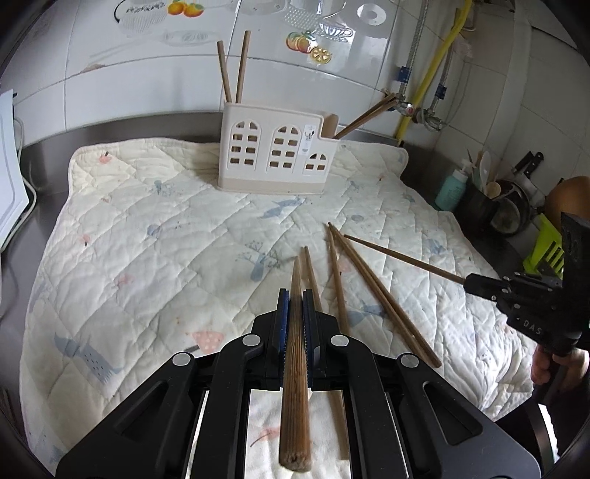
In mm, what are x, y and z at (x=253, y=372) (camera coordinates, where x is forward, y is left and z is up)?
(64, 14, -44)

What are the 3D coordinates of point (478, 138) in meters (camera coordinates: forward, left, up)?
(0.461, -0.532, 0.294)

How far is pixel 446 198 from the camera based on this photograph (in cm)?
52.3

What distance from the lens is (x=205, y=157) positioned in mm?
357

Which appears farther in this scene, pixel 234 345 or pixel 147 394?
pixel 234 345

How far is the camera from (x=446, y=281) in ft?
0.952

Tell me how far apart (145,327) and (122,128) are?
34.5 cm

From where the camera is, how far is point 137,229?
23.9cm

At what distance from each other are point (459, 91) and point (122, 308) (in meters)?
0.913

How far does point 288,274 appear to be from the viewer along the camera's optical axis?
246mm

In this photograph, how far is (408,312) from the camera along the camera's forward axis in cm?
23.5

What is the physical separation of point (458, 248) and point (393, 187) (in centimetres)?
22.8

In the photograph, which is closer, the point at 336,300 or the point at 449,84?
the point at 336,300

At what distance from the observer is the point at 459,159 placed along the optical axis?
53.8 centimetres

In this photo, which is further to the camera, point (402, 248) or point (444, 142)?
point (444, 142)

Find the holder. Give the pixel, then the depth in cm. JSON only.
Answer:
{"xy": [274, 154], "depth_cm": 33.1}

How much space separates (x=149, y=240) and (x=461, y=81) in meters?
0.882

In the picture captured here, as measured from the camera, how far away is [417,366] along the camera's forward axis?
5.7 cm
